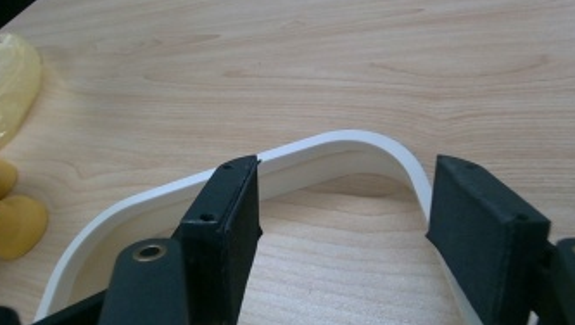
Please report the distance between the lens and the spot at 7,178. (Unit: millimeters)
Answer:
302
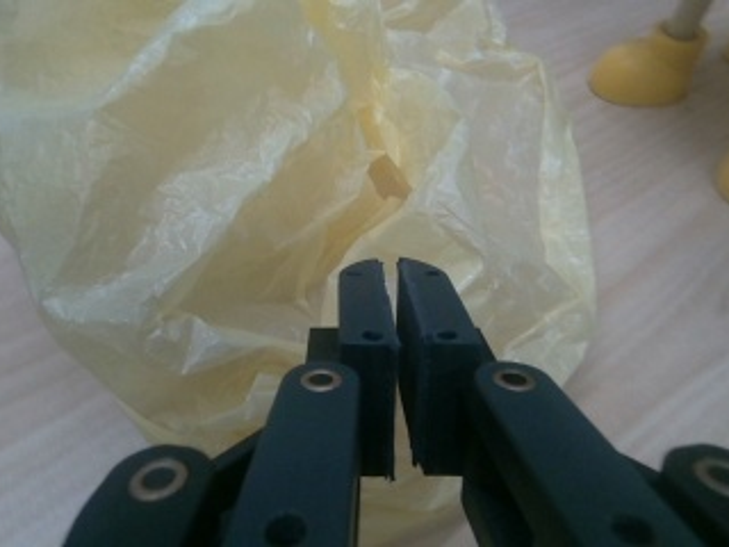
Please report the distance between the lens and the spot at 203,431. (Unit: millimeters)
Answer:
129
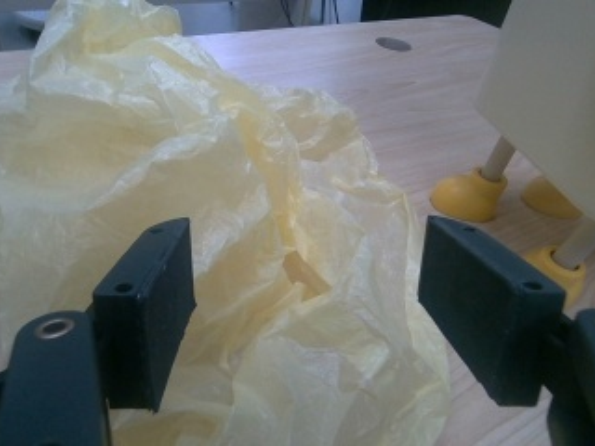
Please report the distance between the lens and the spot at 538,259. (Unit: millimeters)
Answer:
244
